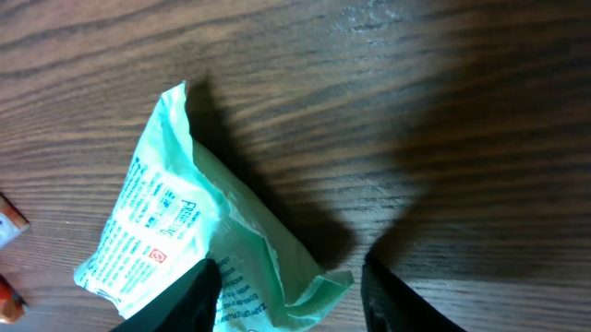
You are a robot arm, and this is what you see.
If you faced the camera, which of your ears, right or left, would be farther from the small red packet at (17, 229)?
Left
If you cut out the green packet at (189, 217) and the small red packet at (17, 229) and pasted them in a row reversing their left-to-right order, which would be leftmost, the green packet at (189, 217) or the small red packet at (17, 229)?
The green packet
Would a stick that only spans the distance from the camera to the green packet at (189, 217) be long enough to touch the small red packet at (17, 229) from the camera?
No
